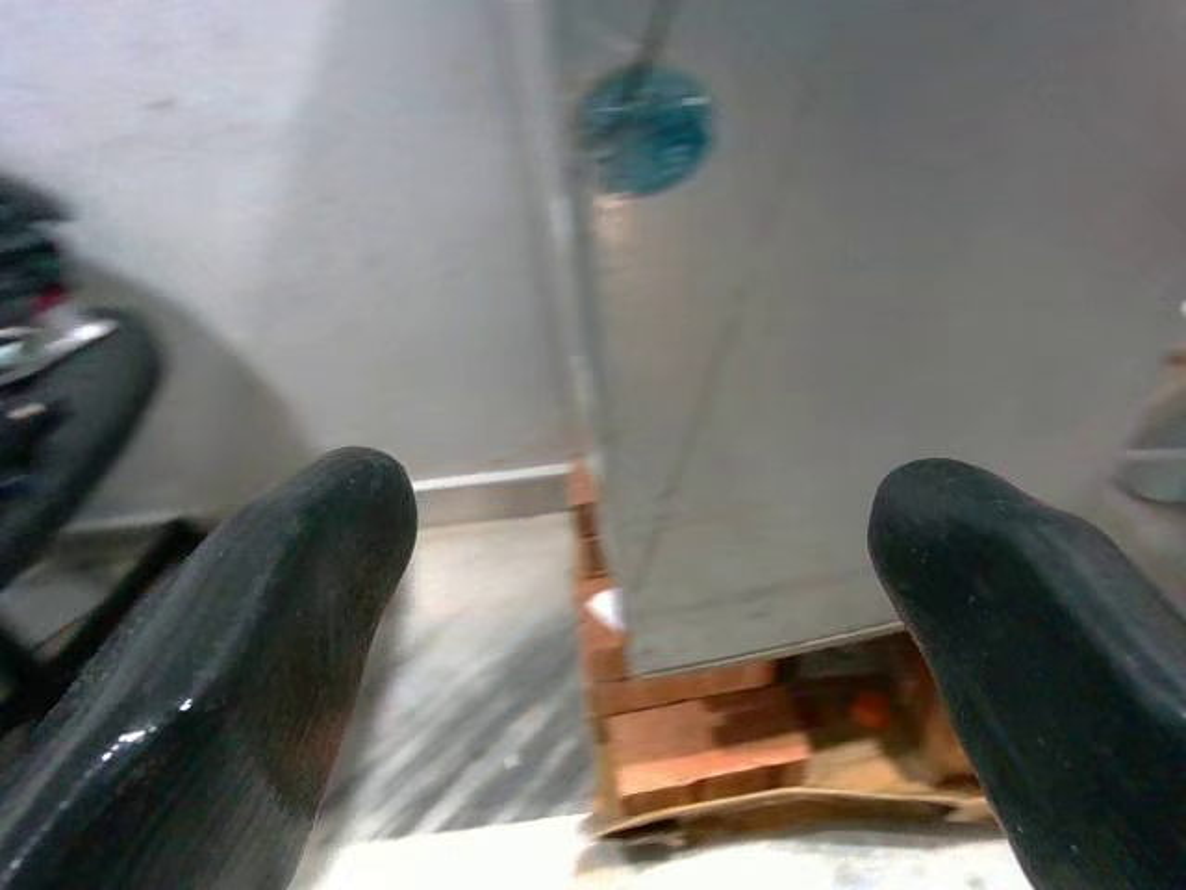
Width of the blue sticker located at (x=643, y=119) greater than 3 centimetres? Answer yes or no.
yes
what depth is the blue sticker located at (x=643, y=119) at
about 39.7 centimetres
